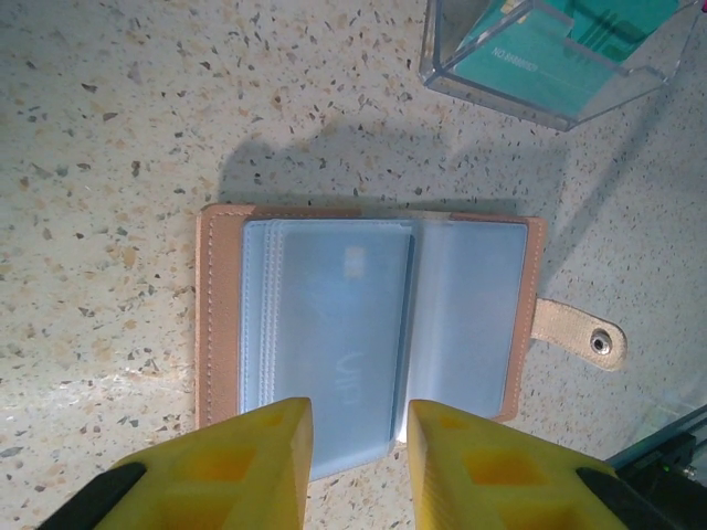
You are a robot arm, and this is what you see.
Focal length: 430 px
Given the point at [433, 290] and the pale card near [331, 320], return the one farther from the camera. point at [433, 290]
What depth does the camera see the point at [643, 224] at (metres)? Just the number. 0.295
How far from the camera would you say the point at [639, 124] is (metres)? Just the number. 0.267
